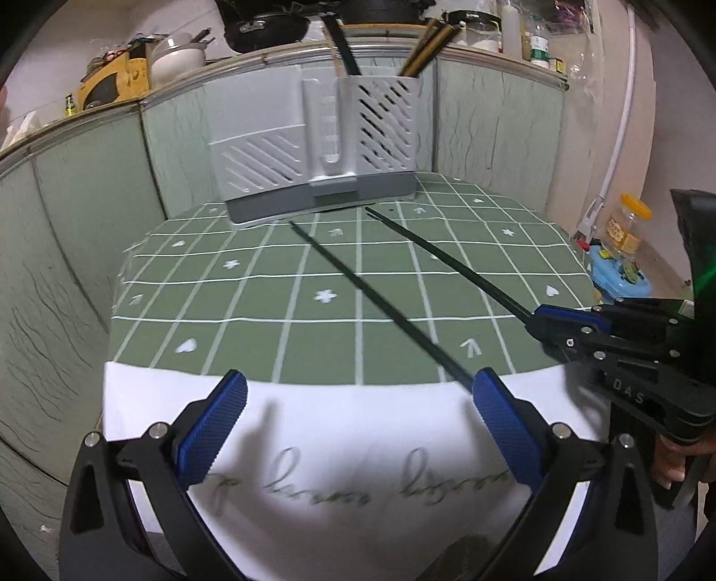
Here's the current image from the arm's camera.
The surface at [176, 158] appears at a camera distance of 64.2 cm.
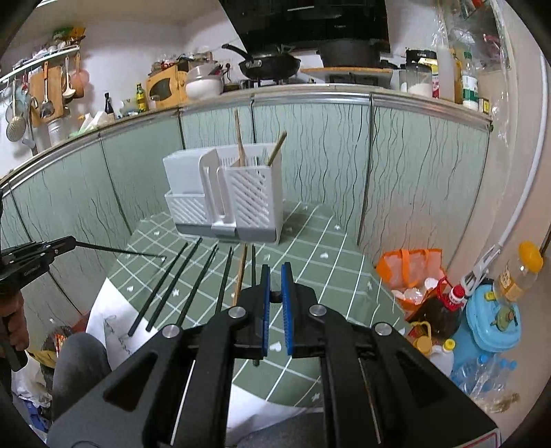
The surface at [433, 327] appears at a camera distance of 39.9 cm.
